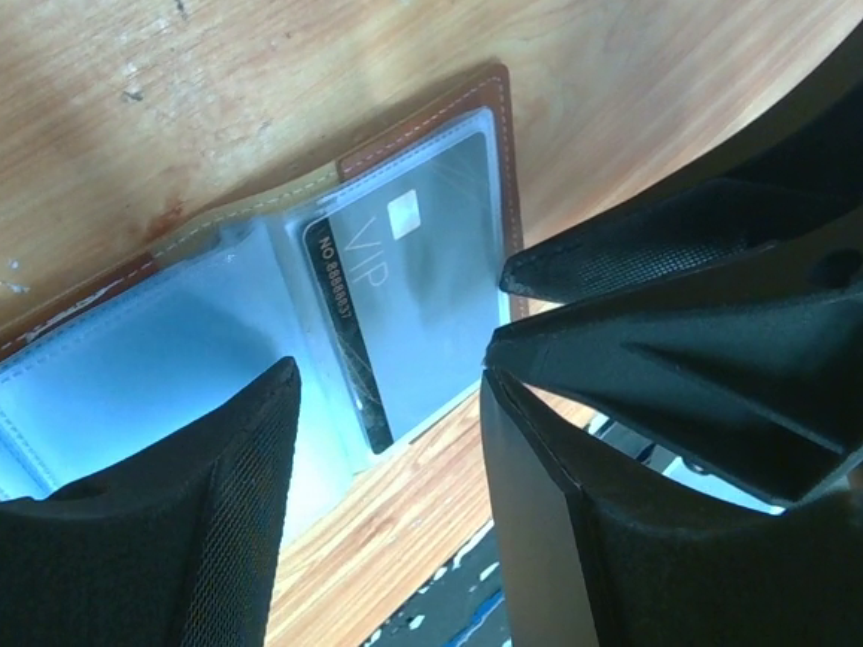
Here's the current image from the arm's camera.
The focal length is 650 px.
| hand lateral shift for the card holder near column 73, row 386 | 5.9 cm left |
